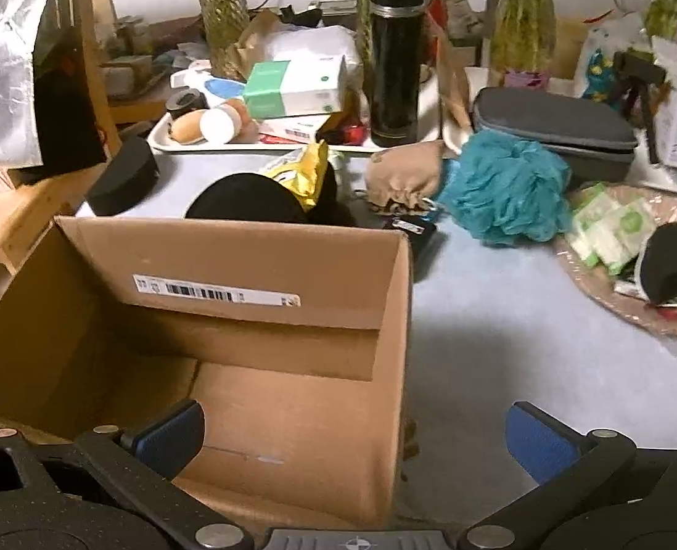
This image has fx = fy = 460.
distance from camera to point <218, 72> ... 28.4 in
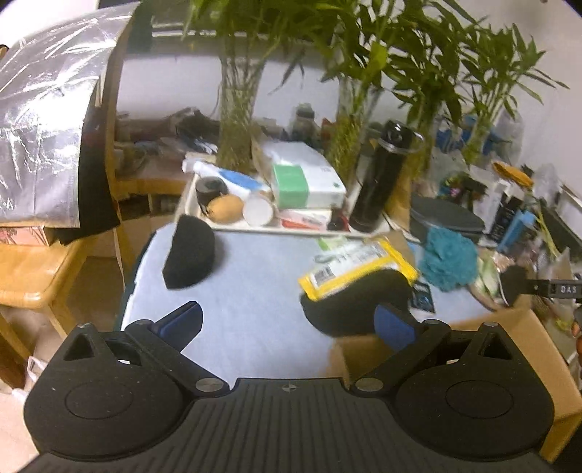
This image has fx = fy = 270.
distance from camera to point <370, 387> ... 2.3 in
